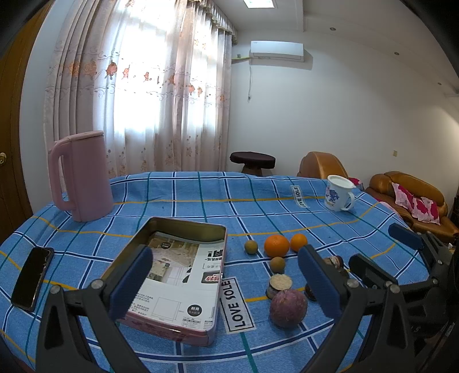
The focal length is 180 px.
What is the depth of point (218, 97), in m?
2.070
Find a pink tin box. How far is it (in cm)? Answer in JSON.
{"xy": [174, 305], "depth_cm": 19.5}
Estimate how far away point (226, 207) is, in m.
0.470
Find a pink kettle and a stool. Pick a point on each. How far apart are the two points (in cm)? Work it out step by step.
Pink kettle: pixel (82, 152), depth ≈ 29.2 cm
Stool: pixel (254, 162), depth ≈ 214.5 cm
Offset across the image ≈ 76.6 cm
Depth offset = 214.5 - 29.2 = 185.3 cm
Total distance = √(offset across the image² + depth offset²) = √(76.6² + 185.3²) = 200.5 cm
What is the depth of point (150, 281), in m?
0.225
